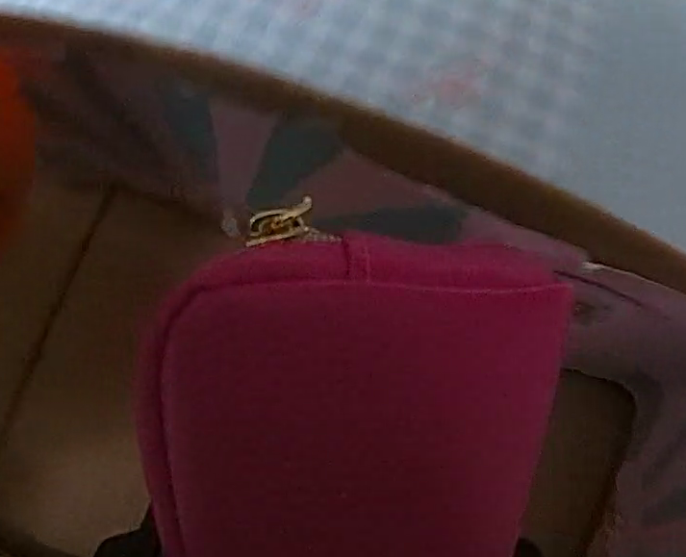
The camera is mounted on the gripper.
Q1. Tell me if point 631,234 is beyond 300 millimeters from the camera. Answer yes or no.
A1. no

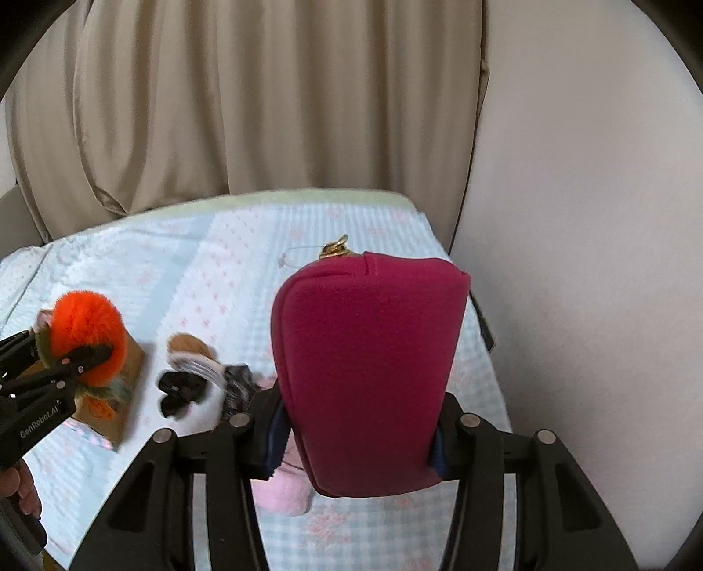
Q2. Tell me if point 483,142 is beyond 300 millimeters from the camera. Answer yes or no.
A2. yes

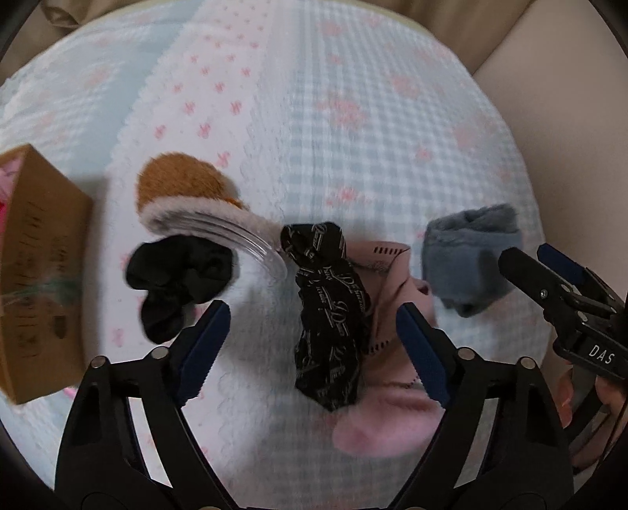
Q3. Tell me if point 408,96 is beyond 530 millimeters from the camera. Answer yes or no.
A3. no

